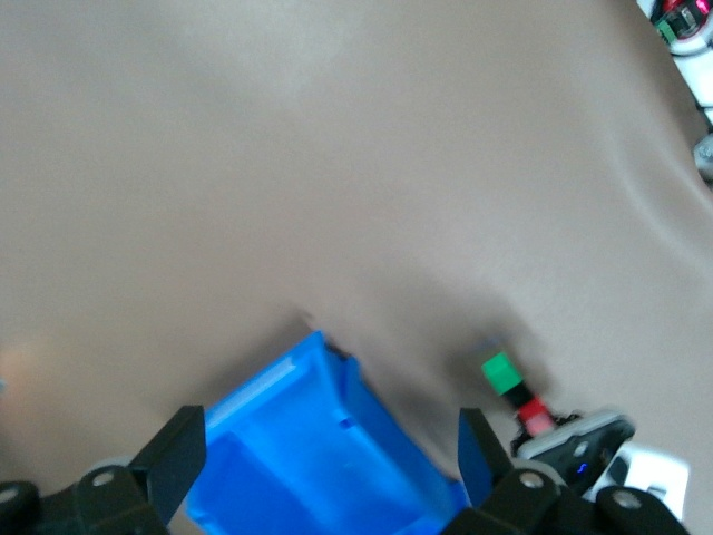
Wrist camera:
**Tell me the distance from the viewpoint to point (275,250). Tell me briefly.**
Estimated at 56.7 centimeters.

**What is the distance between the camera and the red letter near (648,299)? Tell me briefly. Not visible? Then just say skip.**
skip

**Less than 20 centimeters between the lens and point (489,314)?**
no

